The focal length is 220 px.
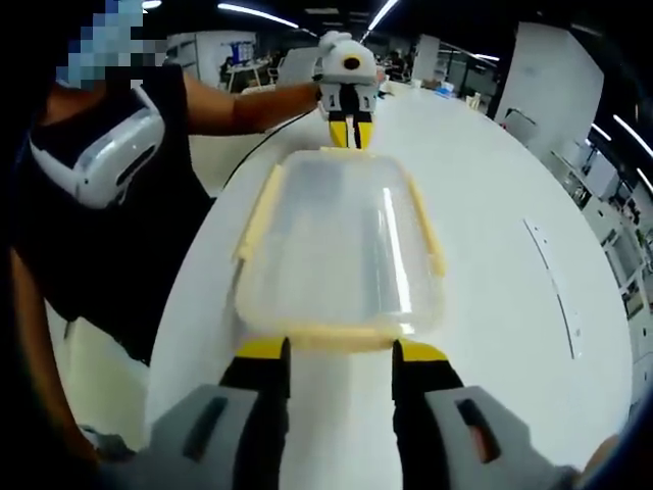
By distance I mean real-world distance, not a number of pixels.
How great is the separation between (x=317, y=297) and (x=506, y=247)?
30.0cm

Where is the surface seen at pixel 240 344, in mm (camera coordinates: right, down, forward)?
(-91, 91, 173)

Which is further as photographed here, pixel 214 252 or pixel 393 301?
pixel 214 252

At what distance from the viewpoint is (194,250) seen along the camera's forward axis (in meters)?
0.234

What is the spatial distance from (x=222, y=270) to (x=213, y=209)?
11.6 centimetres

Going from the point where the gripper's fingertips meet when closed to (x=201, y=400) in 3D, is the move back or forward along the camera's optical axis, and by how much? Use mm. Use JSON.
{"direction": "back", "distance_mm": 82}

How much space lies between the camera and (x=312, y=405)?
0.145 meters

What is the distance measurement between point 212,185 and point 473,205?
1802mm

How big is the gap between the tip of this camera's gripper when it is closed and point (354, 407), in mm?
82

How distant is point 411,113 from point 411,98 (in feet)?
1.284

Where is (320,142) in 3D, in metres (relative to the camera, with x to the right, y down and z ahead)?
(-0.036, -0.229, 0.425)

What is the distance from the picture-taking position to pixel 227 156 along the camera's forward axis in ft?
5.914

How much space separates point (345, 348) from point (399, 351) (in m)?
0.037

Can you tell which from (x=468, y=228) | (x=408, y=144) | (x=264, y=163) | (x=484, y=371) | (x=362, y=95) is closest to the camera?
(x=484, y=371)

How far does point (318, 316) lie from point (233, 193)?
23.8 centimetres

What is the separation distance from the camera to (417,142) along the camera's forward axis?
1.537 ft

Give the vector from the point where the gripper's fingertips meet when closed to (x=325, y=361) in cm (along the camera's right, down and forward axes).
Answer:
(-2.1, 4.5, 4.3)

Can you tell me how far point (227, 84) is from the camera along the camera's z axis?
12.602 ft

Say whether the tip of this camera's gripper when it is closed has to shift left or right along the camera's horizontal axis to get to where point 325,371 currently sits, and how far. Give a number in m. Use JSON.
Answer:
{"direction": "left", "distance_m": 0.021}

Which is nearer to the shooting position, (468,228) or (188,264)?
(188,264)

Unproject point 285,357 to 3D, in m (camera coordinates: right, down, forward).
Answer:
(-0.024, 0.049, 0.086)

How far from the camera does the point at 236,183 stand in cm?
32.3

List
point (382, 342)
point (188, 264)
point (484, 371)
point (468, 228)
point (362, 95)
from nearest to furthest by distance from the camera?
point (382, 342), point (484, 371), point (188, 264), point (362, 95), point (468, 228)

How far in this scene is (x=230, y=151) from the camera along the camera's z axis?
1870 mm

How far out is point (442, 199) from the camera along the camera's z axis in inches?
12.71

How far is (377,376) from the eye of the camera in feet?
0.537
